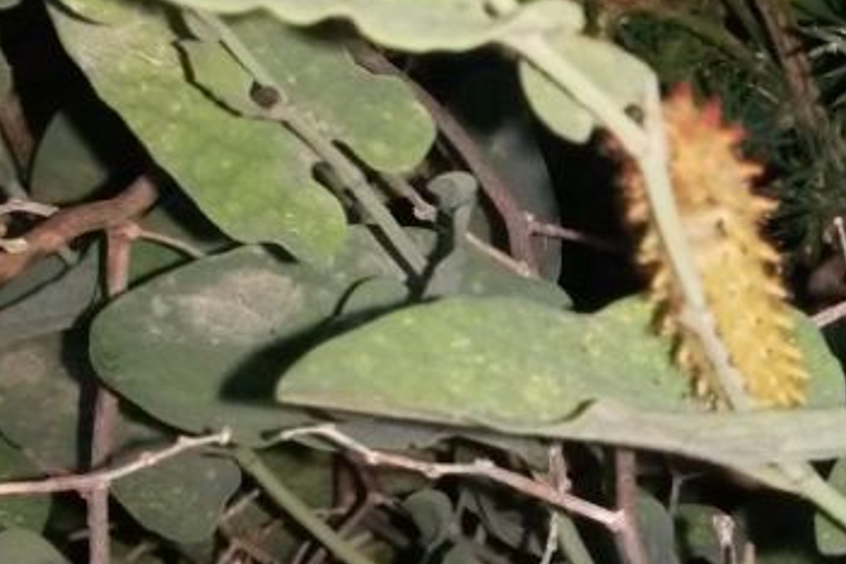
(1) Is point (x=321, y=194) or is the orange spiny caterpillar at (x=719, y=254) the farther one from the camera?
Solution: point (x=321, y=194)
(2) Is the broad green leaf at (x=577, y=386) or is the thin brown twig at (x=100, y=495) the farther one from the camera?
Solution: the thin brown twig
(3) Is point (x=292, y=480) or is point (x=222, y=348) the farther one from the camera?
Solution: point (x=292, y=480)
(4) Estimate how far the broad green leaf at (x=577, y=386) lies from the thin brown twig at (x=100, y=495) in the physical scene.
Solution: about 10.1cm
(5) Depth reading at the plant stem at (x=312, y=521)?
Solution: about 39.3cm
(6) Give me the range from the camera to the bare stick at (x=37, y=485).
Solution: about 34.5cm
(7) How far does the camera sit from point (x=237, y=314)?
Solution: about 34.6cm
